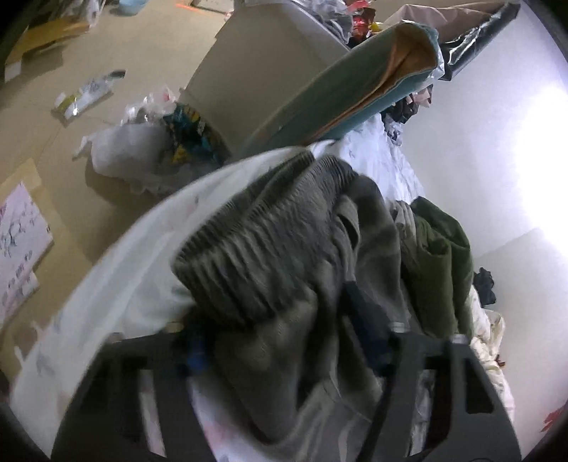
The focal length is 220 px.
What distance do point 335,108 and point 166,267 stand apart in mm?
250

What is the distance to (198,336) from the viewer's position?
77mm

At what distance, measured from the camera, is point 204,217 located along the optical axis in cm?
14.0

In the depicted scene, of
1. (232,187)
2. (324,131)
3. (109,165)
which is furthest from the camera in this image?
(109,165)

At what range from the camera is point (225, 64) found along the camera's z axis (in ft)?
1.502

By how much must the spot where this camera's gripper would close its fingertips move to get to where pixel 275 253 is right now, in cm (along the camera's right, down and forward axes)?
(-0.4, -2.3, -3.3)

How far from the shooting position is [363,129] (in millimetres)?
390

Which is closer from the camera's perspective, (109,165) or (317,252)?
(317,252)

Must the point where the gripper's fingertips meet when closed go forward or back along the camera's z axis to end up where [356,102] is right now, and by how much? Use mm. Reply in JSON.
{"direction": "forward", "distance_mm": 89}

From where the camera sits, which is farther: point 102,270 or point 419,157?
point 419,157

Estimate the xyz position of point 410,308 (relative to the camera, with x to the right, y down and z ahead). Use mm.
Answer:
(232, 148, 336)

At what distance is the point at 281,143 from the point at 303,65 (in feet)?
0.829

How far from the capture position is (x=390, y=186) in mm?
431

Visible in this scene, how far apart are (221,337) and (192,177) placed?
1.822 feet

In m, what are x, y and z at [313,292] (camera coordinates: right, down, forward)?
(0.014, 0.031, 0.100)

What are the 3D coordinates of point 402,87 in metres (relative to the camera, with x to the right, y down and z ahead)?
(0.140, -0.166, 0.193)

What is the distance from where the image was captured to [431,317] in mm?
290

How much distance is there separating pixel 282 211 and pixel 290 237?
0.55 inches

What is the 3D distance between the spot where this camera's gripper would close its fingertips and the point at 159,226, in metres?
0.095

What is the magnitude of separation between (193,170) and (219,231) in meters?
0.530

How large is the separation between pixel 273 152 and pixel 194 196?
0.343 ft

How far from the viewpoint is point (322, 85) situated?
0.238 meters

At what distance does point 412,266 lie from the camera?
302 mm

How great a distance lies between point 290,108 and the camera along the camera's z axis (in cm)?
27.7

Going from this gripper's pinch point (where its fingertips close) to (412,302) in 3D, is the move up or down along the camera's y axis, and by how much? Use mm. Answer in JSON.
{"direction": "down", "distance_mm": 107}

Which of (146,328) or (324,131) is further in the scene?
(324,131)

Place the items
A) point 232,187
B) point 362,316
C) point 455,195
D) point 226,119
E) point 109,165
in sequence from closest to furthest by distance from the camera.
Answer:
point 362,316
point 232,187
point 109,165
point 226,119
point 455,195
